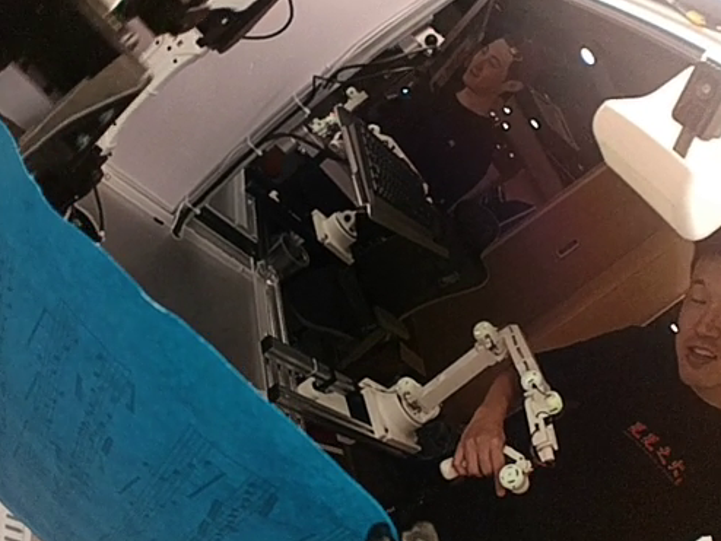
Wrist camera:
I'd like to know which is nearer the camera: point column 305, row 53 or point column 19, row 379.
point column 19, row 379
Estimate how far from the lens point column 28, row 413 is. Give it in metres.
0.105
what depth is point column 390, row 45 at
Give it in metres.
0.769
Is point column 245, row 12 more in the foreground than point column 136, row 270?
yes
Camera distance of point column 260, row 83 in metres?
0.789
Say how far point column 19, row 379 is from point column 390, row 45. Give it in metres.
0.792
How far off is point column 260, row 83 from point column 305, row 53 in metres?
0.092
